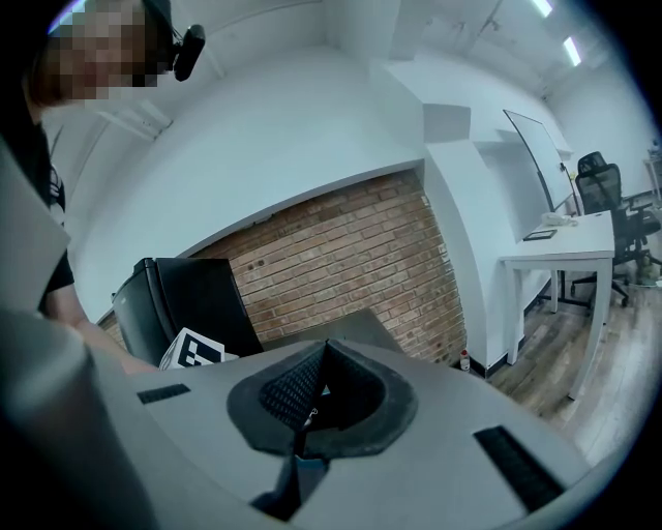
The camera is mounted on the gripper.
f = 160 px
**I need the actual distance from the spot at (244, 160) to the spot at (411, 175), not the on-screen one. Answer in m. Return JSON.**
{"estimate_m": 0.992}

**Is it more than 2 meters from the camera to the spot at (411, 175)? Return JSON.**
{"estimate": false}

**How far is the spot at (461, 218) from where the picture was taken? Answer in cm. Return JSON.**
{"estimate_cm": 63.7}

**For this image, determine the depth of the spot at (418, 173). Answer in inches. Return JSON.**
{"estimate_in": 32.0}

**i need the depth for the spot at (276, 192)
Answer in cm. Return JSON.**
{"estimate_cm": 71.8}

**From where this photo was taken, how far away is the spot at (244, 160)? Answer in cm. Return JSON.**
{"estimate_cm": 72.5}

